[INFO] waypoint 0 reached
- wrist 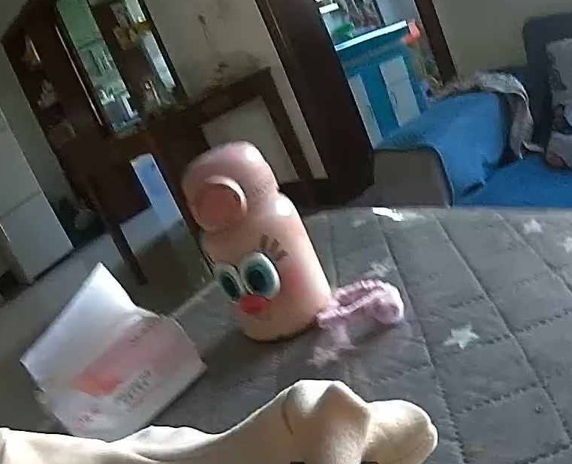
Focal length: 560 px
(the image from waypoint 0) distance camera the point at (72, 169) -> 171.2 in
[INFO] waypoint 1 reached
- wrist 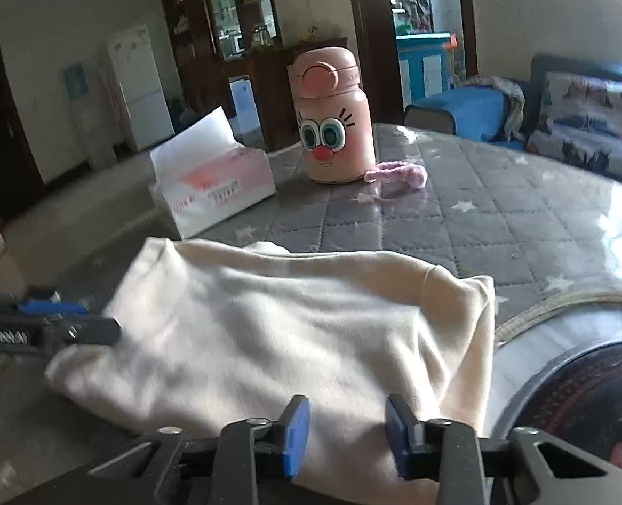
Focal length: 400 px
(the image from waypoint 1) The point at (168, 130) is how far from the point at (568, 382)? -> 182.8 in
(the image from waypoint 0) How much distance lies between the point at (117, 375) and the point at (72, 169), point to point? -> 170.1 in
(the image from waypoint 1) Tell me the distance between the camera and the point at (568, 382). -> 7.1 in
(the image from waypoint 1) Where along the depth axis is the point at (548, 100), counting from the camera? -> 53.7 in
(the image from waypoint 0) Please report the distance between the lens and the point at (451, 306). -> 15.4 in
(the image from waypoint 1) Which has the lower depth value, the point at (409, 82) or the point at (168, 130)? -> the point at (409, 82)
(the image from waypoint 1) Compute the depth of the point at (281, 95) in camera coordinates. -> 119.7 in
